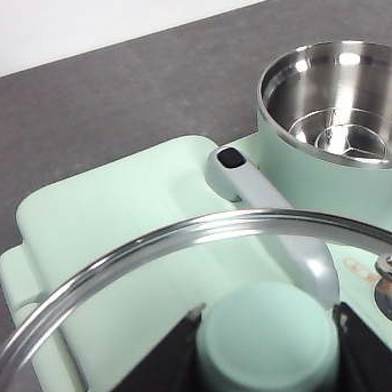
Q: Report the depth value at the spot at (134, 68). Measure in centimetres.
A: roughly 68 centimetres
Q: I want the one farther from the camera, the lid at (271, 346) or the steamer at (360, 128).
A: the steamer
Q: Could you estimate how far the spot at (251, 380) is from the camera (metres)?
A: roughly 0.10 metres
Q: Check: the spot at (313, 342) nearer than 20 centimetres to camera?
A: yep
